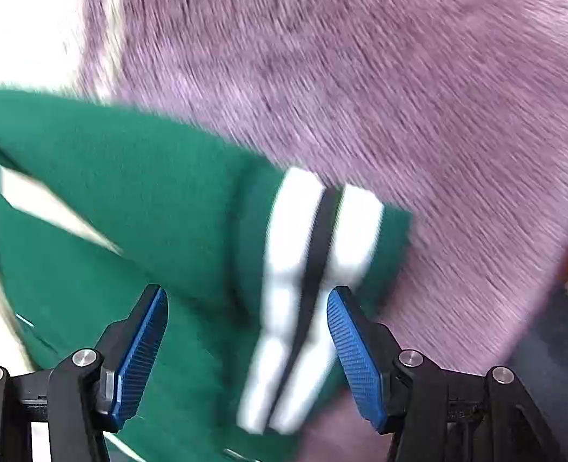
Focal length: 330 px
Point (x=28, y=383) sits 6 cm from the camera.
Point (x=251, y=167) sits 13 cm from the camera.
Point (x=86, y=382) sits 6 cm from the camera.
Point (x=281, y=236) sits 12 cm from the camera.
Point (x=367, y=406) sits 7 cm from the camera.
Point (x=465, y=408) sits 6 cm from the camera.
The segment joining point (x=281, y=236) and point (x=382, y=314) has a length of 7 cm.
